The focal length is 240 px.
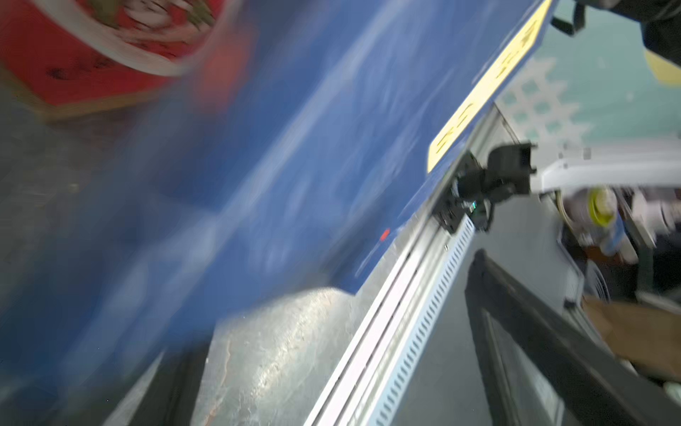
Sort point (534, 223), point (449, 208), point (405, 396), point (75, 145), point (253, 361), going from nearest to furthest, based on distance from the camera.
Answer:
point (75, 145), point (253, 361), point (405, 396), point (449, 208), point (534, 223)

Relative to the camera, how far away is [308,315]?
341 mm

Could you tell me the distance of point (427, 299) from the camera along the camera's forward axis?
1.430ft

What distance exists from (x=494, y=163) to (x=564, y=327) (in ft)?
1.334

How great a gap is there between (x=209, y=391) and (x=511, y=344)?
31.6 centimetres

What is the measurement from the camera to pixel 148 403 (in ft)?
0.199

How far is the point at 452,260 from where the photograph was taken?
0.479 m

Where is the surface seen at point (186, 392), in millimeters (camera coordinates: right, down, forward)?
(-43, 49, 66)

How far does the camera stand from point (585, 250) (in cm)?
69.8

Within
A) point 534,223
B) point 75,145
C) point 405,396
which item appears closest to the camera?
point 75,145

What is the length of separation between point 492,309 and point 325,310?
1.006ft

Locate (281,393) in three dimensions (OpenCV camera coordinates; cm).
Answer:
(-7.4, 22.4, 30.5)

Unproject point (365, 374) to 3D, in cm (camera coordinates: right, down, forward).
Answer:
(3.9, 23.2, 35.4)

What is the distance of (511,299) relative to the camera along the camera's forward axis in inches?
2.81

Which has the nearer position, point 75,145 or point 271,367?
point 75,145

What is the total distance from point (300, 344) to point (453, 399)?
29.5 centimetres

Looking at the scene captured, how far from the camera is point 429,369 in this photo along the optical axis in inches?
15.99

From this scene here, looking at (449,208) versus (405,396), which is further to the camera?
(449,208)

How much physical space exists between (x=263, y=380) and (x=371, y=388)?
162 mm

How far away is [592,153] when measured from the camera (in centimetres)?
29.2

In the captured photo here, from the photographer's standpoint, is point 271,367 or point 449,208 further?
point 449,208

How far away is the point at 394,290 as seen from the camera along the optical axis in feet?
1.357
